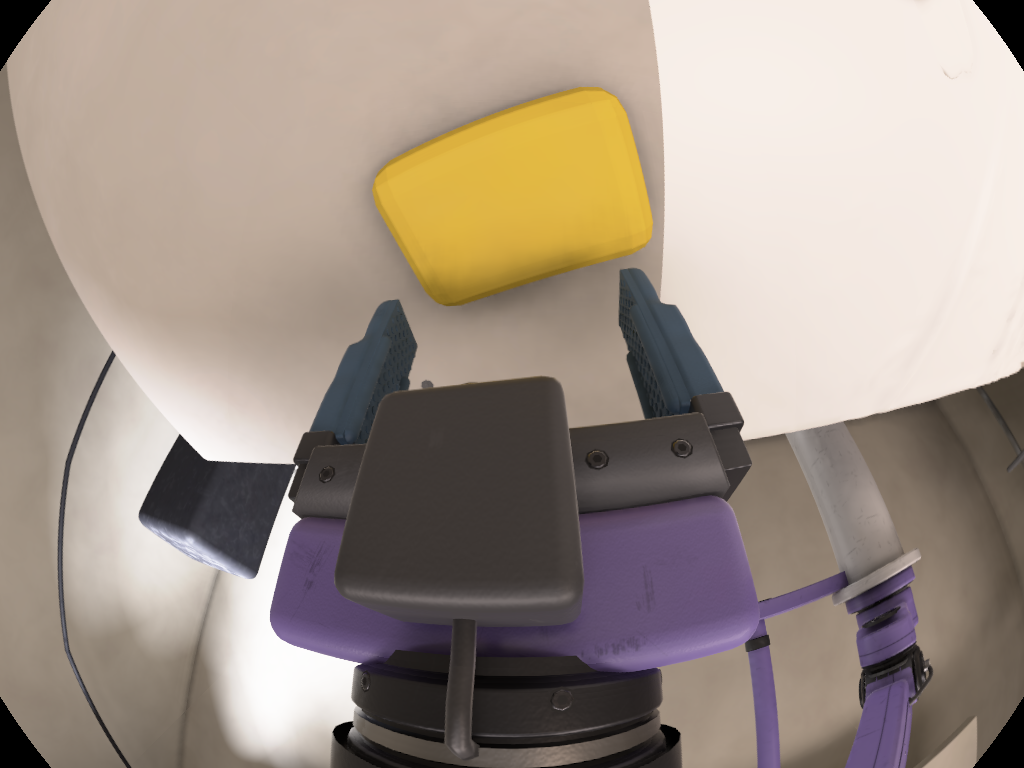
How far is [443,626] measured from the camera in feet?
0.16

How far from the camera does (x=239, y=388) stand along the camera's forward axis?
0.29m

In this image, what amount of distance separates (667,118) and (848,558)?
611mm

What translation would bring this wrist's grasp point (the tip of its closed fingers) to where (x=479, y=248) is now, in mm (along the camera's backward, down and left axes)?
(-9, -32, 15)

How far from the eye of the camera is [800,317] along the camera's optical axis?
0.708ft

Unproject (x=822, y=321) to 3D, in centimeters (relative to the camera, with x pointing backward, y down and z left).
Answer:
(-21.5, -5.1, -25.3)

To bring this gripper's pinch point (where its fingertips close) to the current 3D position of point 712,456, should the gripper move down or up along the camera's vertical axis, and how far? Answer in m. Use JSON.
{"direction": "down", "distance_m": 0.048}

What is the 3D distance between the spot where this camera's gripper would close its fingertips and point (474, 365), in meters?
0.11

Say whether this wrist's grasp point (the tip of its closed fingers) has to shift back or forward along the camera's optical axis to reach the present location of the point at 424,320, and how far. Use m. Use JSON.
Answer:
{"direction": "forward", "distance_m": 0.081}

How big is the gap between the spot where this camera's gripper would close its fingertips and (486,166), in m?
0.06

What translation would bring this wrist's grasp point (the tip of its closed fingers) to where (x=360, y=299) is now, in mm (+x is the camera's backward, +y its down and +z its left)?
(-69, -24, 101)

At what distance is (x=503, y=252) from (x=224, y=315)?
24.2 centimetres

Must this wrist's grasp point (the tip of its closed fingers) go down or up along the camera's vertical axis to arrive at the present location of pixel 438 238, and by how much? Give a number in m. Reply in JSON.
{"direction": "up", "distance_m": 0.036}

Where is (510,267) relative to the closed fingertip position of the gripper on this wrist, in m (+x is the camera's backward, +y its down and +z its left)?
(-0.016, -0.024, 0.000)

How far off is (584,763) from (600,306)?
225 millimetres

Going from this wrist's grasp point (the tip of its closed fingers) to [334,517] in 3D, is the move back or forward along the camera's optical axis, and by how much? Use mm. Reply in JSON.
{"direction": "back", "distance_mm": 86}

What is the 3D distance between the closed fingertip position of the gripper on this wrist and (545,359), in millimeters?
106

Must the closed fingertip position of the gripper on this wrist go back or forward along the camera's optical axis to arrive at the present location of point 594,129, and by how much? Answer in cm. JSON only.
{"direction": "back", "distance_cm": 3.3}

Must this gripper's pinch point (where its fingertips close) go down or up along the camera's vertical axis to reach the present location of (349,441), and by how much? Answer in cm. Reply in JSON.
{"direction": "down", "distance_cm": 5.0}

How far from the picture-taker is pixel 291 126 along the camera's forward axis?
139 millimetres
